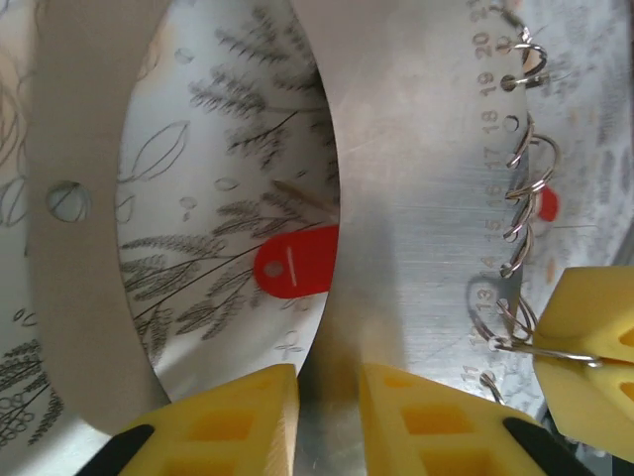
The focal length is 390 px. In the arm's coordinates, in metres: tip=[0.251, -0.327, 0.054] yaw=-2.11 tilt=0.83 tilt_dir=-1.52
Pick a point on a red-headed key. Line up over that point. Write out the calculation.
Red-headed key: at (293, 267)
Spot straight below the gripper: (309, 372)
Error right in the picture ≈ 0.018 m, after correcting for the viewing angle (in raw pixels, the point is left of the landing spot)
Error up in the picture ≈ 0.023 m
Picture right, in the arm's axes = (cos(yaw), sin(yaw)) = (cos(-2.11), sin(-2.11)) = (-0.513, -0.858)
Picture up, in the arm's axes = (-sin(yaw), cos(yaw)) = (0.858, -0.513)
Move = error right × picture right + error up × picture up = 0.018 × (-0.513, -0.858) + 0.023 × (0.858, -0.513) = (0.010, -0.027) m
New position = tip + move = (0.251, -0.327) + (0.010, -0.027) = (0.261, -0.354) m
Distance to move = √(0.010² + (-0.027)²) = 0.029 m
Lined up already (within 0.02 m)? 0.029 ≥ 0.02, so no
